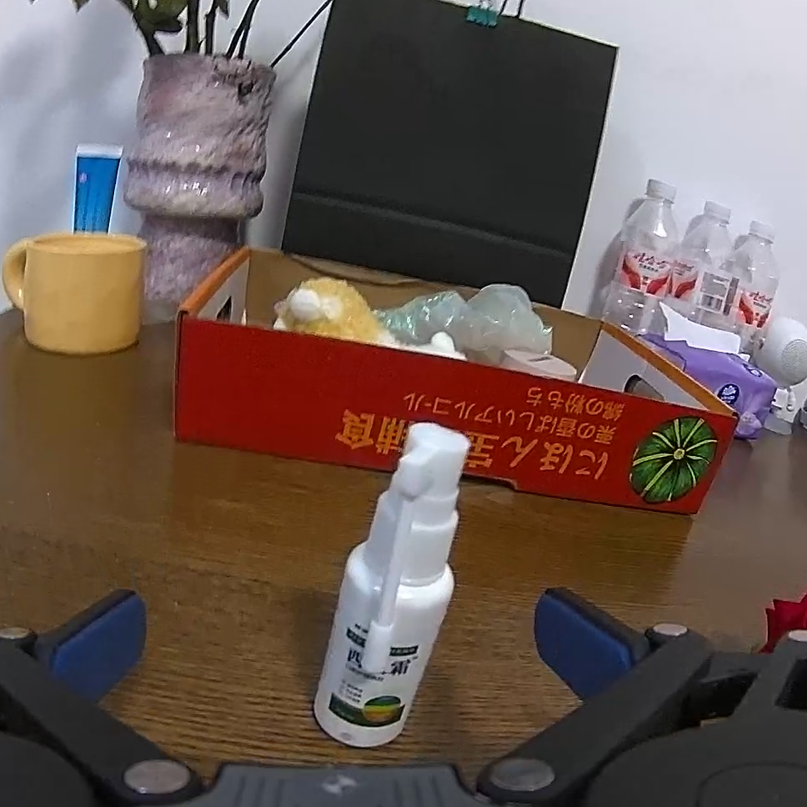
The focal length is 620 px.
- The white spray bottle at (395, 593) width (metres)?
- 0.027 metres
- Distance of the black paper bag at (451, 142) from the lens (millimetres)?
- 476 millimetres
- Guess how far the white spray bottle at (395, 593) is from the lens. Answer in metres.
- 0.144 metres
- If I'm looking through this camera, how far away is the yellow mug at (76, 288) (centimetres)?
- 40.1 centimetres
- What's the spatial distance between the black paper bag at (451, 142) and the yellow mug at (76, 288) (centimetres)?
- 32.3 centimetres
